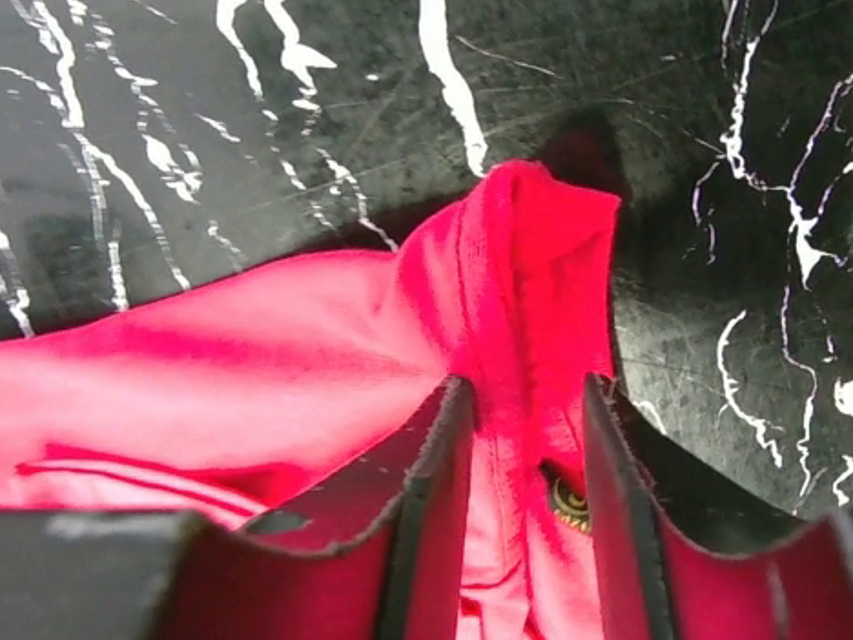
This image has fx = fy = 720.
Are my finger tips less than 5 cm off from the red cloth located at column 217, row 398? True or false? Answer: False
